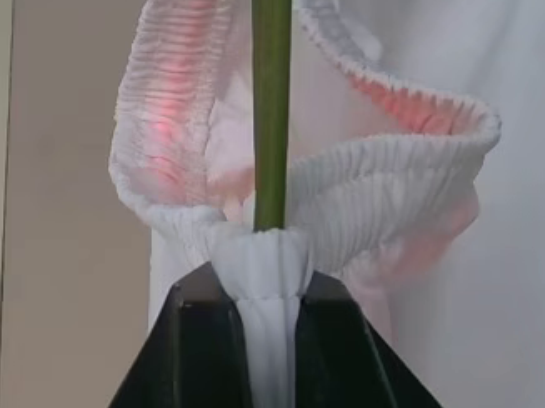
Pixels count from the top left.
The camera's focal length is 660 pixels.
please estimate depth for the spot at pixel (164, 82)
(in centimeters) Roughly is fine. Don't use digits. fifteen centimetres
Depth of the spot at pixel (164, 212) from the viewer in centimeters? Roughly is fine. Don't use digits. eleven centimetres
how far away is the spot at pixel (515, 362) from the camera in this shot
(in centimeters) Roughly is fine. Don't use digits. twenty-five centimetres
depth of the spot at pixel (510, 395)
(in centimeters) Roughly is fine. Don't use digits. twenty-four centimetres
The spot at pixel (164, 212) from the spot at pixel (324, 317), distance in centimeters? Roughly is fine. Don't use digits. five centimetres
